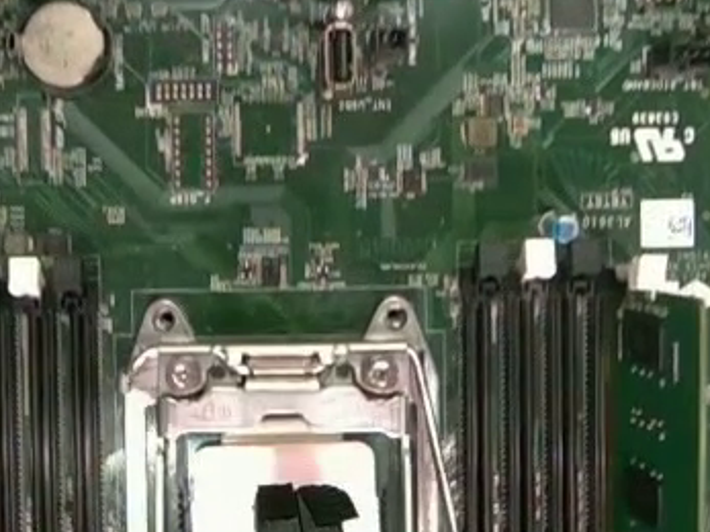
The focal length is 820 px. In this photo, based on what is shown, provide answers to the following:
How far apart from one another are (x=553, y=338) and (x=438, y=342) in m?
0.03

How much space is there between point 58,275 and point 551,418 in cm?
12.1

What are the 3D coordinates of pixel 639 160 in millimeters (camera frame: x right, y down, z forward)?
(68, -26, 205)

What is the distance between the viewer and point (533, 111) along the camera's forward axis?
0.661 feet

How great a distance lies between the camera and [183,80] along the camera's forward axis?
191mm

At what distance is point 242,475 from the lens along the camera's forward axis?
0.19 m

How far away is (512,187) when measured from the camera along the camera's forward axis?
202 millimetres

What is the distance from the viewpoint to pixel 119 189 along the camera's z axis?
191 millimetres

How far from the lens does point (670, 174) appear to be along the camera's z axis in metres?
0.21

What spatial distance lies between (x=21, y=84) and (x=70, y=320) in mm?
58

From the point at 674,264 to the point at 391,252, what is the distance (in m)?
0.07

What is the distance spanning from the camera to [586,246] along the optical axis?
0.19m

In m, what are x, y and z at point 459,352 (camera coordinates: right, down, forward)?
(0.025, 0.021, 0.203)

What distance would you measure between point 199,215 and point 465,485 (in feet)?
0.30

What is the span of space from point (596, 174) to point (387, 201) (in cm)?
5.1

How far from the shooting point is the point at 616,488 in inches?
7.92

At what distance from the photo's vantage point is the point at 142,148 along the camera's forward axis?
191 mm

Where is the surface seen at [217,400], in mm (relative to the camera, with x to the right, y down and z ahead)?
(-32, 31, 191)
